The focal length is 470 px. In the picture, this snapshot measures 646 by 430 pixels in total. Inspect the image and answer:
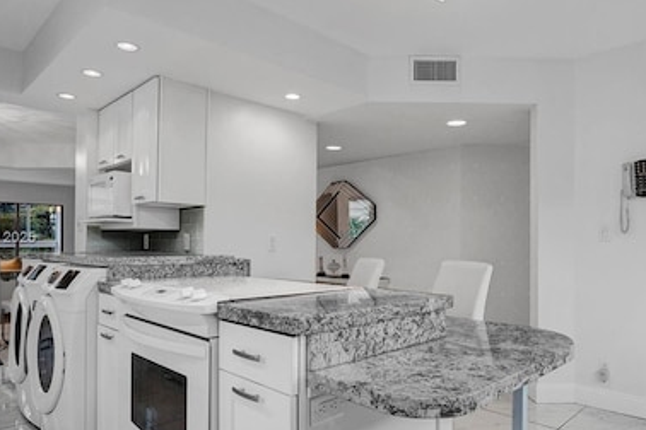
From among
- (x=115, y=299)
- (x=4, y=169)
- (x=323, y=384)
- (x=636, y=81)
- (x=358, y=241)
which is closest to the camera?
(x=323, y=384)

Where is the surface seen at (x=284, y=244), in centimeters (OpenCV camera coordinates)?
(-31, 26, 403)

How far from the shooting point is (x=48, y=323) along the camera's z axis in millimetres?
2750

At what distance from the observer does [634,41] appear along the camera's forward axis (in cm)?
312

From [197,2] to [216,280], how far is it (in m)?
1.49

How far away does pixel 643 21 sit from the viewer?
2.86 m

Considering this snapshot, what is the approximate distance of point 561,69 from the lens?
346 centimetres

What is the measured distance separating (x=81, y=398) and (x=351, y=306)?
1719 millimetres

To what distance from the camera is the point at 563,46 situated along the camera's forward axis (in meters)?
3.26

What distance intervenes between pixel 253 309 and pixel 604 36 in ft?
9.95

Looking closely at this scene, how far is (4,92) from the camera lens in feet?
12.1

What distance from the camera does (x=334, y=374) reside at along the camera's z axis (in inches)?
50.9

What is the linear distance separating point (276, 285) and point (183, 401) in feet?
2.29

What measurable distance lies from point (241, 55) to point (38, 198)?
7308 mm

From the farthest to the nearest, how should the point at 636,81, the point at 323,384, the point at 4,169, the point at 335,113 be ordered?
the point at 4,169, the point at 335,113, the point at 636,81, the point at 323,384

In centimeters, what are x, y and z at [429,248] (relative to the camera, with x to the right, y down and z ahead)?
(129, 41, 554)

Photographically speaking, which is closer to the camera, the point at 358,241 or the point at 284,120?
the point at 284,120

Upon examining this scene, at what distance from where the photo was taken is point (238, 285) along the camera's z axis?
230 cm

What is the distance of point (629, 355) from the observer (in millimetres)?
3034

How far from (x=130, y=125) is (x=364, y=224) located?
3.40 meters

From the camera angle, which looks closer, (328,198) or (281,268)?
(281,268)

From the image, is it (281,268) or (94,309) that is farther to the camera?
(281,268)

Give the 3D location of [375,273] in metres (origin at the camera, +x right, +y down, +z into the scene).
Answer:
(0.36, 0.41, 3.16)
